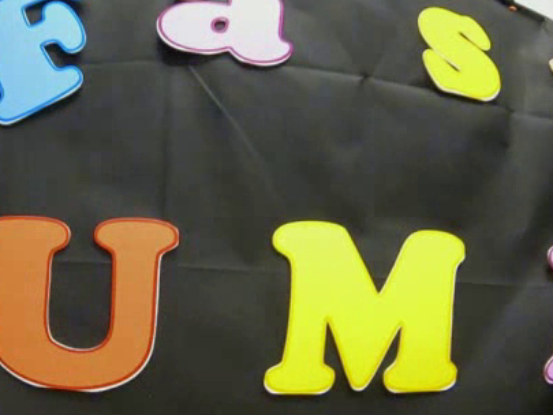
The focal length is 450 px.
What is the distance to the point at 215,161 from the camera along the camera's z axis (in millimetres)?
637

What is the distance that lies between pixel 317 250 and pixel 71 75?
48.7 centimetres

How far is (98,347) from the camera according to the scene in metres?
0.536

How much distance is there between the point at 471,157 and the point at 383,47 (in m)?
0.250

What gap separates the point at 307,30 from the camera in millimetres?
695

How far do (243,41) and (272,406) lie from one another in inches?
24.99

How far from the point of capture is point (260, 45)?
67.4 centimetres

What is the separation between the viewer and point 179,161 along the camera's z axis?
2.056 ft

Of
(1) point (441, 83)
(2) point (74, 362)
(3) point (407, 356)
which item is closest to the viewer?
(2) point (74, 362)

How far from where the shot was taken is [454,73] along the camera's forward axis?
71.4cm

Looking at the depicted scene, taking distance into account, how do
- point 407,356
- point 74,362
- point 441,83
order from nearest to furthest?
point 74,362 < point 407,356 < point 441,83

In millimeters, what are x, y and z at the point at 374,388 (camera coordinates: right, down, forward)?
(167, 294, 604)

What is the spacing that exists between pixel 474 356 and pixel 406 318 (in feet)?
0.518

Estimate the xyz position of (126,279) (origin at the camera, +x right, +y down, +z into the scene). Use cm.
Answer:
(-20.8, 11.2, 57.1)

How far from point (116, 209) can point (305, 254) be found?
280 mm

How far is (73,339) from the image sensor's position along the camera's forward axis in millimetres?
531

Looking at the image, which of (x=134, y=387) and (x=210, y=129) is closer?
(x=134, y=387)

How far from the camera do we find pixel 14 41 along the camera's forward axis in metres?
0.604

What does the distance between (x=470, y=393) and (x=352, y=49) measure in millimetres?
656

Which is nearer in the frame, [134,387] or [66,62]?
[134,387]

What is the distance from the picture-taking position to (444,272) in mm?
660

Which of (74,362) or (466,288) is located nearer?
(74,362)

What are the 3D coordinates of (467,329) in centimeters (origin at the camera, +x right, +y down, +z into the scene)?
(32.8, 19.8, 64.8)
